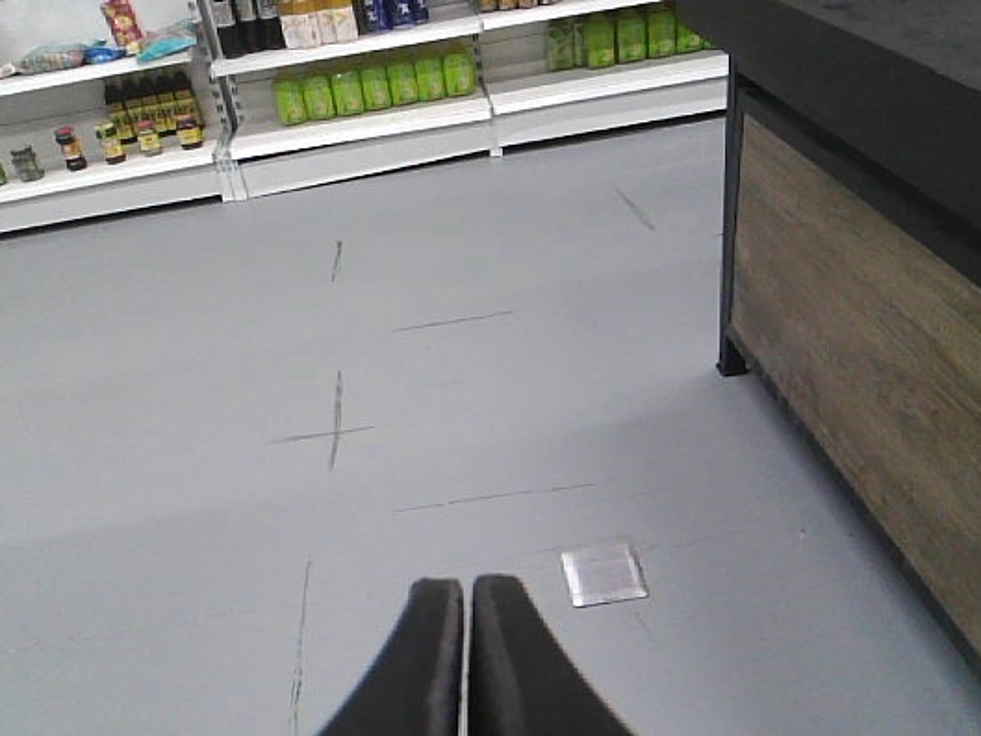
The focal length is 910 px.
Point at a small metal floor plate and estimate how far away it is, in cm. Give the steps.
Pixel: (601, 573)
Opposite edges: (566, 580), (640, 567)
Apparent size = √((640 − 566)² + (580 − 567)²) = 75 px
True size ≈ 11.5 cm
Distance = focal length × true size ÷ apparent size = 910 × 11.5 ÷ 75 = 139.5 cm
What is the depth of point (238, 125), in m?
3.445
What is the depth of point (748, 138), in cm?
151.6
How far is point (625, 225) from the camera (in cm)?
255.5
